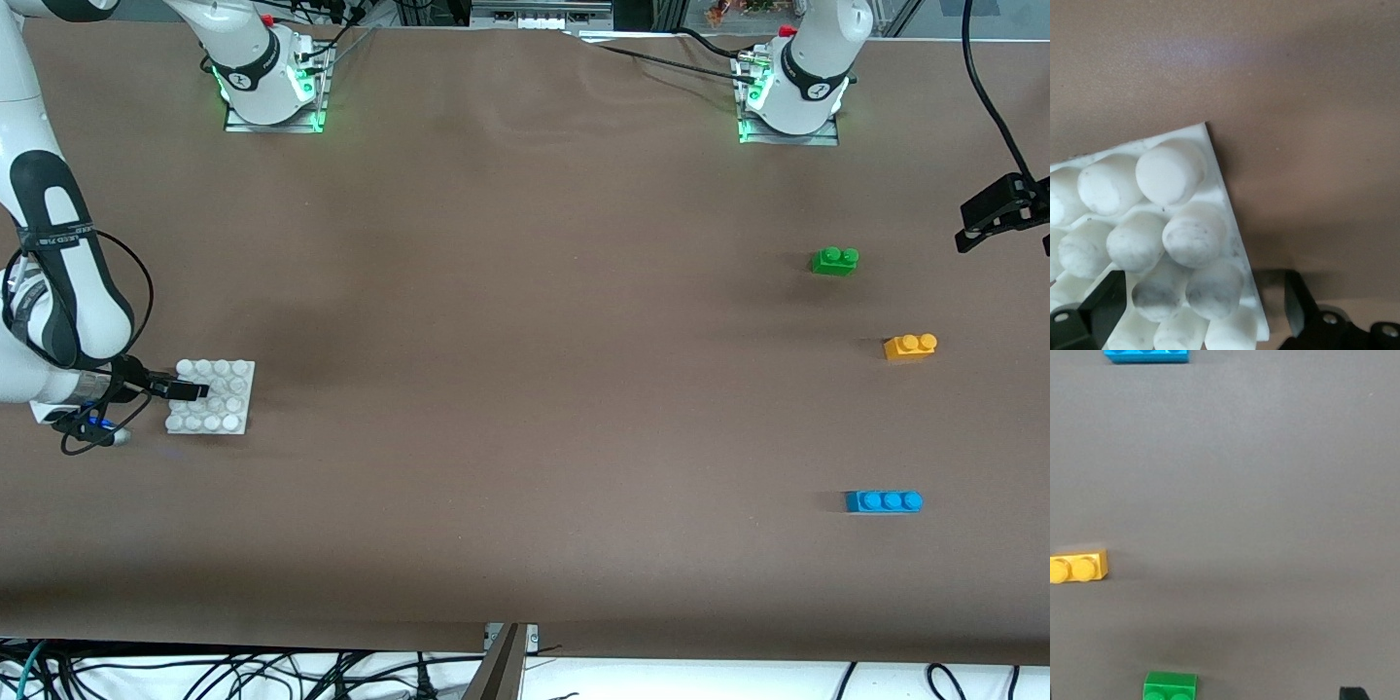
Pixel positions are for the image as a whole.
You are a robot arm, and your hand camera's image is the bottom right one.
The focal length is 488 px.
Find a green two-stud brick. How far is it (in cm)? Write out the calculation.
Position in the image: (1171, 690)
Edge pixels: (1143, 691), (1196, 694)
Size in pixels = √((1196 − 1143)² + (694 − 691)²) = 53 px
Actual size ≈ 6.4 cm
Distance from the camera = focal length × actual size / size in pixels = 488 × 6.4 / 53 = 58.9 cm
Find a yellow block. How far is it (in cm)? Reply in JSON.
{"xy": [1076, 569], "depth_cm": 55.6}
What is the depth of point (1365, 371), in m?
0.59
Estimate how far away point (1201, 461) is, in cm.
60.0
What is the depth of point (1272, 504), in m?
0.61
